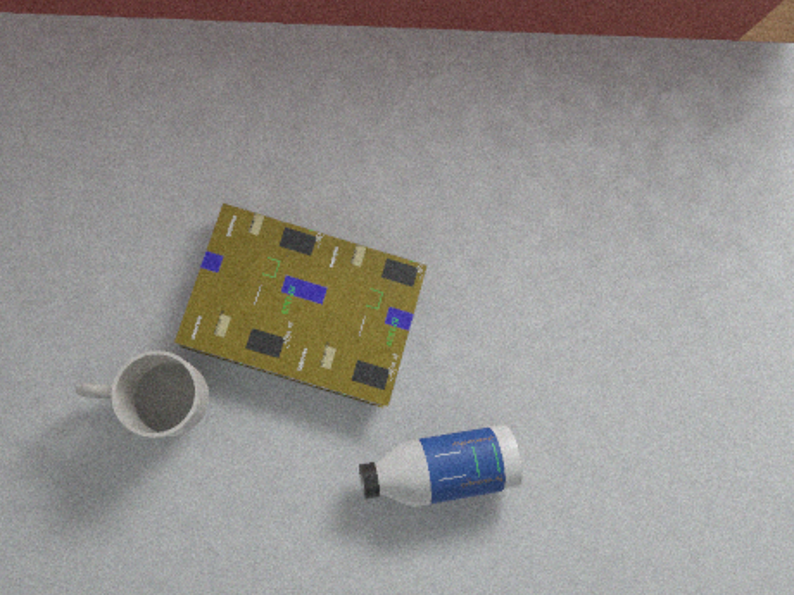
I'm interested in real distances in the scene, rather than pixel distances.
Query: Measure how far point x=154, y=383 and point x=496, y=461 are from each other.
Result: 31.0cm.
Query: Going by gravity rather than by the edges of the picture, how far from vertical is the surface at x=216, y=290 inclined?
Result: 90 degrees.
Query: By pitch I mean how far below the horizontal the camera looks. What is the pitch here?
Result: 77 degrees.
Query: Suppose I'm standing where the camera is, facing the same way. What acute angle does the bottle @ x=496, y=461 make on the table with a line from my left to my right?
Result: 10 degrees.
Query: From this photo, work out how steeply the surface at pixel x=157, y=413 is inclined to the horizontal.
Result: 0 degrees.
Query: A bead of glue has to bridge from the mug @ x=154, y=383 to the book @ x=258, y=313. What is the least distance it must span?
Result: 1.2cm.
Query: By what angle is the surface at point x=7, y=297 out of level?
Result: 0 degrees.
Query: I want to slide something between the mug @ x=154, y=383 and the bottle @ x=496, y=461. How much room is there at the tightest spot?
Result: 14.5cm.
